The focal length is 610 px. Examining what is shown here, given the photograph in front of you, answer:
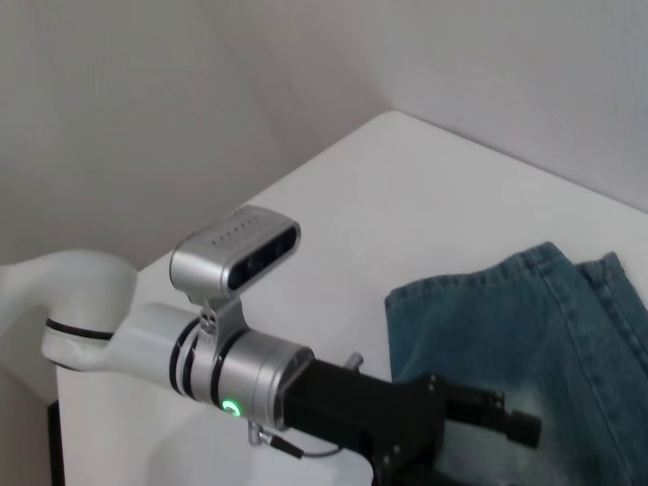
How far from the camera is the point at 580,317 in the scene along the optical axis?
483 mm

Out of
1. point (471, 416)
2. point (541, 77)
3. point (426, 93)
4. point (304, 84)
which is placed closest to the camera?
point (471, 416)

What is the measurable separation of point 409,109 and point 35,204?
3.031 ft

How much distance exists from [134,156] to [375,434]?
1.203 m

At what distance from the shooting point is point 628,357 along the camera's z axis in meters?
0.441

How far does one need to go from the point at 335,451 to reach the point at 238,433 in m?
0.106

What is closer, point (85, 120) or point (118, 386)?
point (118, 386)

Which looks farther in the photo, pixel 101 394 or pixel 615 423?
pixel 101 394

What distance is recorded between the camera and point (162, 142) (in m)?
1.415

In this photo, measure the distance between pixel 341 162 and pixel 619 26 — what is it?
0.462 m

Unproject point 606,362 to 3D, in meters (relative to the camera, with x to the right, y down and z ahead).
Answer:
(0.199, 0.086, 0.446)

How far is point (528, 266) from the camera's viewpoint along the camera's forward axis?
546mm

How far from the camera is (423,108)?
79.1 cm

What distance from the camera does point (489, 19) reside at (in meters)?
0.549

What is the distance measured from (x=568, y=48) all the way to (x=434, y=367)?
0.275 meters

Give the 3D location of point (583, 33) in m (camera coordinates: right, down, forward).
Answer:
(0.187, -0.156, 0.459)

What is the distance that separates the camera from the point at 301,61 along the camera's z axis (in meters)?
1.076

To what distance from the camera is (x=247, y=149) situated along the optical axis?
60.01 inches

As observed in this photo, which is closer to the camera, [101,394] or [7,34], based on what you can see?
[101,394]

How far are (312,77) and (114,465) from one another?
2.374 ft

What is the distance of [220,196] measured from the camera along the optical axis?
5.146 ft

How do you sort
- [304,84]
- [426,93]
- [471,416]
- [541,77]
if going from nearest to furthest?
[471,416]
[541,77]
[426,93]
[304,84]

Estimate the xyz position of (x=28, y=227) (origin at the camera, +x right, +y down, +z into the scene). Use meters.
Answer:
(-0.673, -0.038, 1.380)
